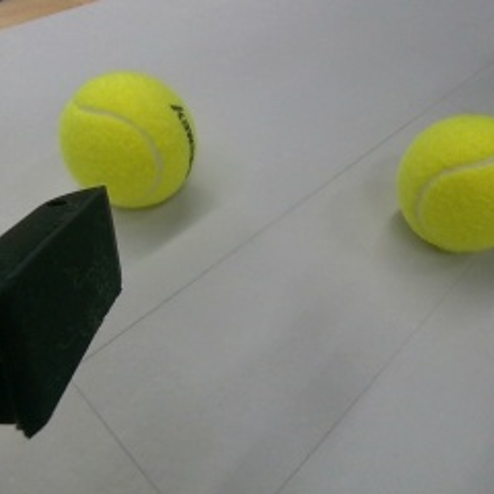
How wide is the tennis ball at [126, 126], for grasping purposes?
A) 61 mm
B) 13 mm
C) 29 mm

A)

